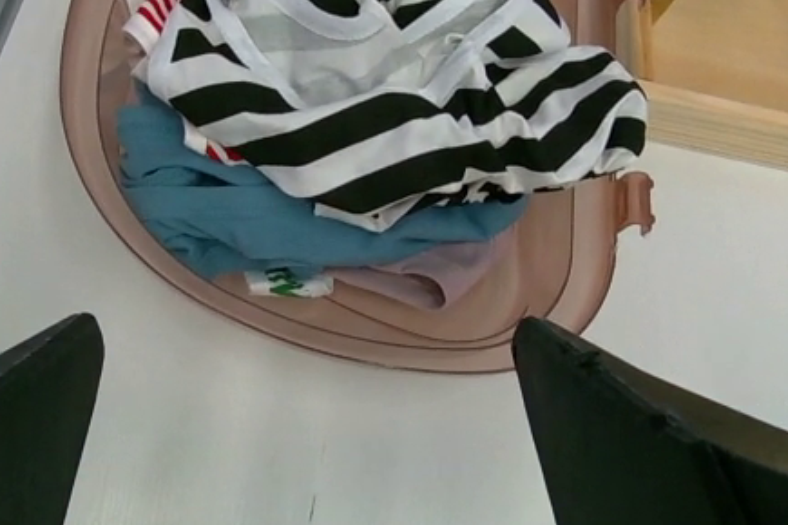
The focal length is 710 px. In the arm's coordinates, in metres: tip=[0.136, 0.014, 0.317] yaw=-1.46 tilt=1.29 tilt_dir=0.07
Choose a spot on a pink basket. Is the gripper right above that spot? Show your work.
Pink basket: pixel (89, 51)
Spot straight below the gripper: (254, 478)
Error right in the picture ~ -0.112 m
Error up in the picture ~ 0.225 m
Picture right, in the arm's axes = (cos(yaw), sin(yaw)) = (cos(-1.46), sin(-1.46)) = (0.111, -0.994)
Picture up, in the arm's axes = (-sin(yaw), cos(yaw)) = (0.994, 0.111)
Move = error right * picture right + error up * picture up = -0.112 * (0.111, -0.994) + 0.225 * (0.994, 0.111) = (0.211, 0.136) m
Goal = tip + move = (0.136, 0.014) + (0.211, 0.136) = (0.347, 0.150) m
Distance to move = sqrt(0.211**2 + 0.136**2) = 0.251 m
Lined up (within 0.02 m)? 0.251 >= 0.02, so no
